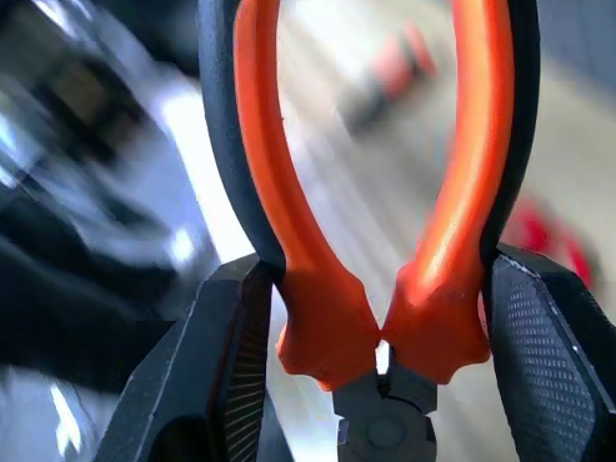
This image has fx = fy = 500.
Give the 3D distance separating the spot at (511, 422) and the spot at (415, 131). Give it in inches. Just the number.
11.6

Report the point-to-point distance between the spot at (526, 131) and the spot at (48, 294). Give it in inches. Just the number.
38.2

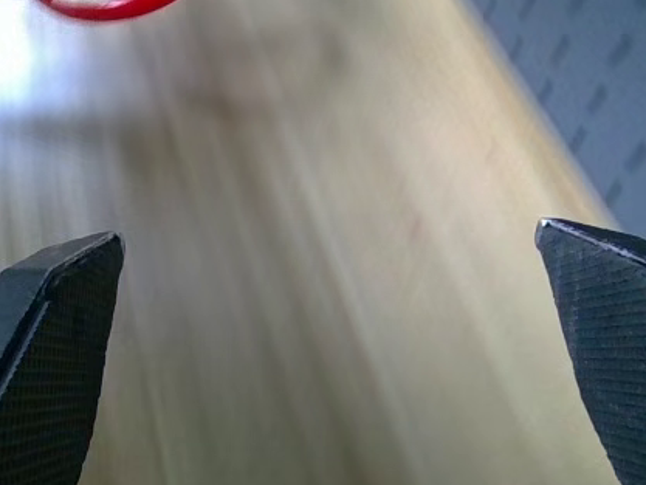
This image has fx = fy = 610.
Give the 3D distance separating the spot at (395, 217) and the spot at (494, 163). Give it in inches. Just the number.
1.7

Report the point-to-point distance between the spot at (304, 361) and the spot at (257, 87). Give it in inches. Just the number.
4.7

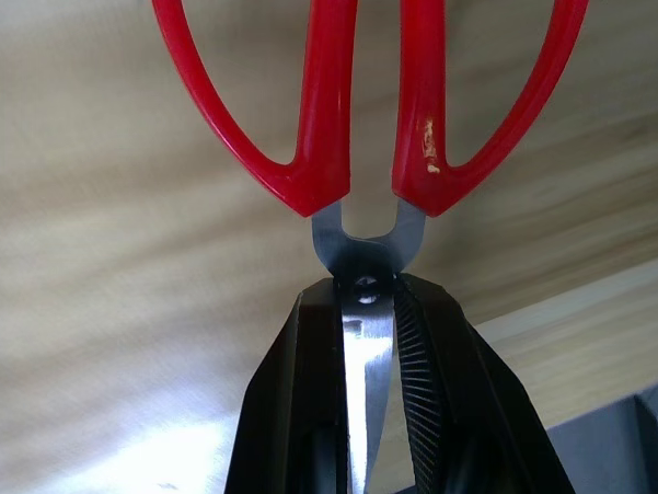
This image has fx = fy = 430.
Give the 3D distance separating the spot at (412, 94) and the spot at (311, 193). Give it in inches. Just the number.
1.0

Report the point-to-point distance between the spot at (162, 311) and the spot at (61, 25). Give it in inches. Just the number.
3.2

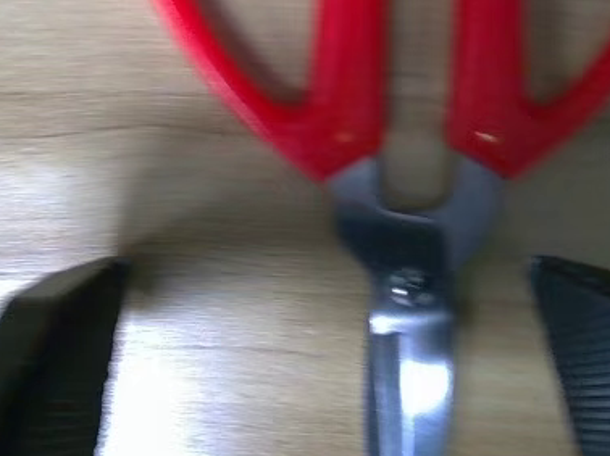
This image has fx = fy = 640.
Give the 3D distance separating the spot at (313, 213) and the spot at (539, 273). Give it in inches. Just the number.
1.4

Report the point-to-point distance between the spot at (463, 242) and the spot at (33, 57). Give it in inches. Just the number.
2.8

